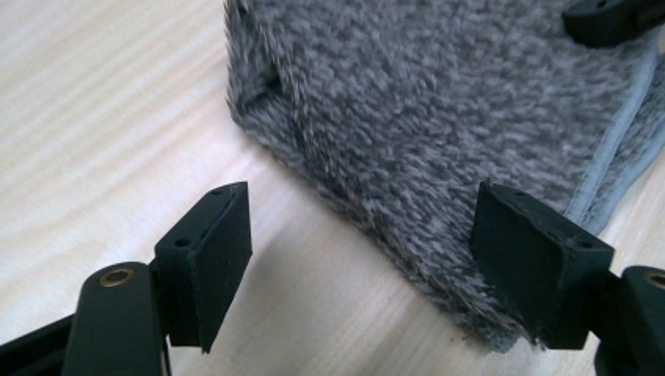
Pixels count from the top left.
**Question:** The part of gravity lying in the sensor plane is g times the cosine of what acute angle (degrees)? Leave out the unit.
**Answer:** 67

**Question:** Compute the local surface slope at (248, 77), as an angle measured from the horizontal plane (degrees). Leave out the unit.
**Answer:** 54

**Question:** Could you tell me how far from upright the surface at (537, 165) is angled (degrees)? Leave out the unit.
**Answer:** 87

